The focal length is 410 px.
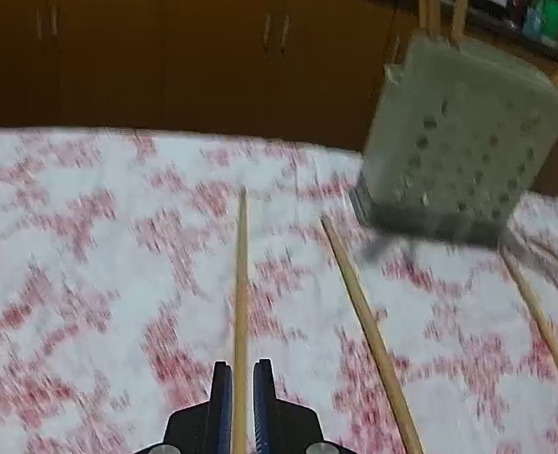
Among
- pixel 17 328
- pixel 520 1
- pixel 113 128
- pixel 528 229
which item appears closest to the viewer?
pixel 17 328

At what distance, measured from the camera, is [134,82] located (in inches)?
51.46

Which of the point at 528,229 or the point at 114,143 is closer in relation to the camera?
the point at 114,143

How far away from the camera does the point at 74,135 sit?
33.4 centimetres

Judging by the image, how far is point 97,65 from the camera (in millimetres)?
1244

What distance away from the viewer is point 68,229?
0.242 m

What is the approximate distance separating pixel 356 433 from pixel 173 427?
11.6cm

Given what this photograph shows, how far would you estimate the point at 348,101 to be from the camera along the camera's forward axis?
1.436m

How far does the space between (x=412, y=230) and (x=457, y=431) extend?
6.29 inches

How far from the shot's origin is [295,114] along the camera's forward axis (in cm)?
145.2

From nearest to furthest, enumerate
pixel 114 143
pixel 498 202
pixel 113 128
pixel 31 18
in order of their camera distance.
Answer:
pixel 498 202, pixel 114 143, pixel 31 18, pixel 113 128

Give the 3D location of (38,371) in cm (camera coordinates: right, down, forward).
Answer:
(-11.3, 6.6, 16.3)

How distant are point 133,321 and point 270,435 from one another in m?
0.134

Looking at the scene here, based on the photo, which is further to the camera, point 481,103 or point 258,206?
point 258,206

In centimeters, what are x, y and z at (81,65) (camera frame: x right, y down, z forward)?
(-66.2, -57.5, 123.5)

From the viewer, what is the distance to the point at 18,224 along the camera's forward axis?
23.6cm

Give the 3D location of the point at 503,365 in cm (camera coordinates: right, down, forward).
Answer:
(14.3, 8.2, 22.2)

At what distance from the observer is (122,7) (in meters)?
1.134

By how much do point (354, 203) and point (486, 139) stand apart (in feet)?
0.377

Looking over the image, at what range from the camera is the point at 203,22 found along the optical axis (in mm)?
1208

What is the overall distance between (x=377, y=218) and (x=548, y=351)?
16.1cm

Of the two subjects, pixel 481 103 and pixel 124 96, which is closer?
pixel 481 103

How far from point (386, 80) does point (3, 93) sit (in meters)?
1.511
